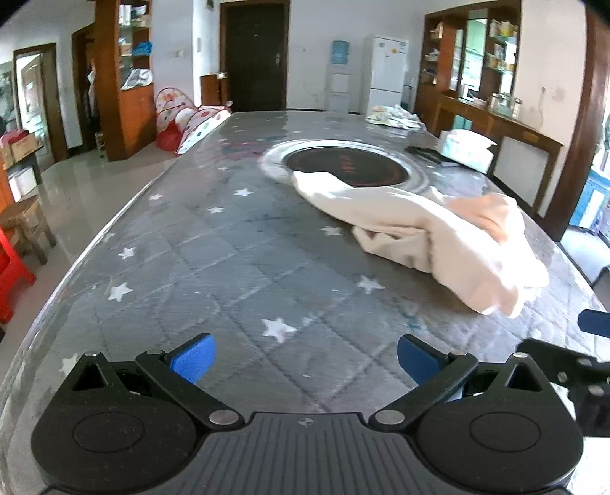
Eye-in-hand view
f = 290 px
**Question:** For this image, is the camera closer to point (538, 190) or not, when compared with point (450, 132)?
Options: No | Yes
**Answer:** No

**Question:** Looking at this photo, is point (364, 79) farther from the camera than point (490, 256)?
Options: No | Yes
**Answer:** Yes

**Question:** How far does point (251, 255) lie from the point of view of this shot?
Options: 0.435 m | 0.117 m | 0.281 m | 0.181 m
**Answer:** 0.281 m

